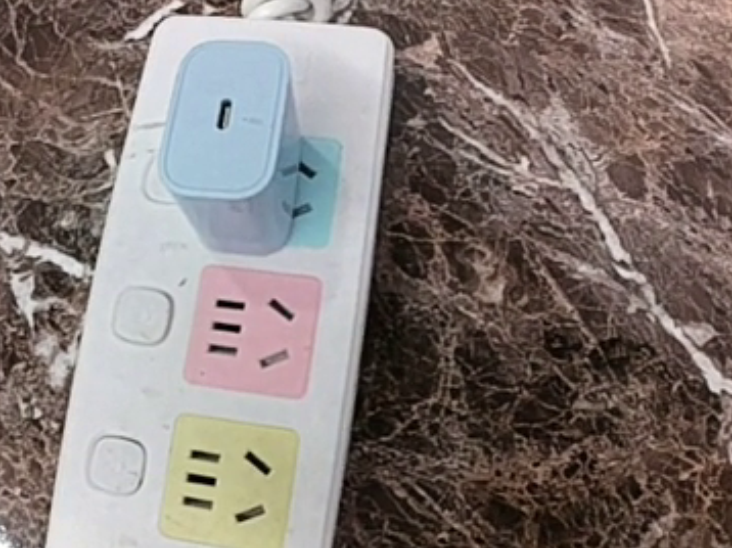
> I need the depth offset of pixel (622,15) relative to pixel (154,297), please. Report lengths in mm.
Pixel (622,15) is more remote from the camera than pixel (154,297) by 71 mm.
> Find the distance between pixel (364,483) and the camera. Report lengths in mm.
Pixel (364,483) is at a depth of 206 mm.
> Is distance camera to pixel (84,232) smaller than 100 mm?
nope
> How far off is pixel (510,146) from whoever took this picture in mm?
The distance between the lens and pixel (510,146) is 239 mm.
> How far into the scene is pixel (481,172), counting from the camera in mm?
The camera sees pixel (481,172) at a depth of 236 mm.
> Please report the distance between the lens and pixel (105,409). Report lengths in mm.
Measured from the camera, pixel (105,409) is 179 mm away.
